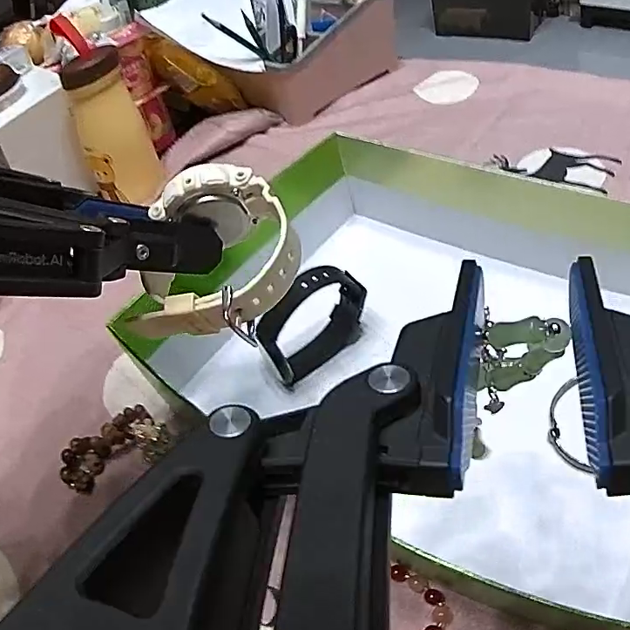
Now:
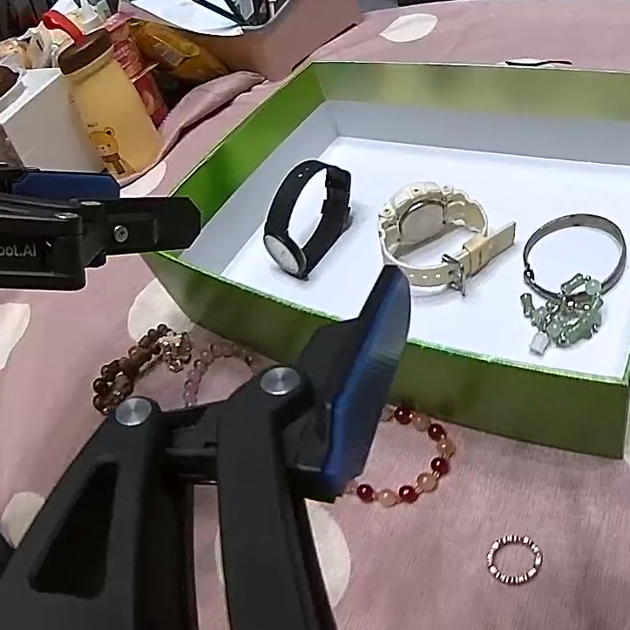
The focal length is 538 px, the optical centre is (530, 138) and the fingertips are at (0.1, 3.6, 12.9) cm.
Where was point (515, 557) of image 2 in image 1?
out of view
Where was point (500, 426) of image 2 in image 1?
[503, 605]
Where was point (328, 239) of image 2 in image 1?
[329, 349]
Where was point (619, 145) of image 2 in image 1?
out of view
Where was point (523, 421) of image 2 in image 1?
[531, 613]
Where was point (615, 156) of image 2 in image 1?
out of view
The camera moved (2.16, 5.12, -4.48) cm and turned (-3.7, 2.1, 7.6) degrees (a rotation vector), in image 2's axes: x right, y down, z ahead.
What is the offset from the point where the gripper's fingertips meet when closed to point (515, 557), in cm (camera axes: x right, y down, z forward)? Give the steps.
Same point in image 1: out of view, so can't triangulate
Depth by eye ≈ 16.7 cm
Right of the camera ≈ -0.6 cm
Down from the camera ≈ 16.8 cm
Offset = (right, down, depth) - fingertips = (-0.6, 16.8, 16.7) - (0.1, 3.6, 12.9) = (-0.7, 13.2, 3.8) cm
Would closing now pinch that exact spot? no
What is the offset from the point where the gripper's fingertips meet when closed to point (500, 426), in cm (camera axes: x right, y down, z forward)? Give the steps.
Same point in image 1: (503, 605)
Lens distortion: too large to triangulate
Depth by eye ≈ 20.7 cm
Right of the camera ≈ -1.3 cm
Down from the camera ≈ 12.4 cm
Offset = (right, down, depth) - fingertips = (-1.3, 12.4, 20.7) - (0.1, 3.6, 12.9) = (-1.4, 8.8, 7.8) cm
Would closing now pinch that exact spot? no
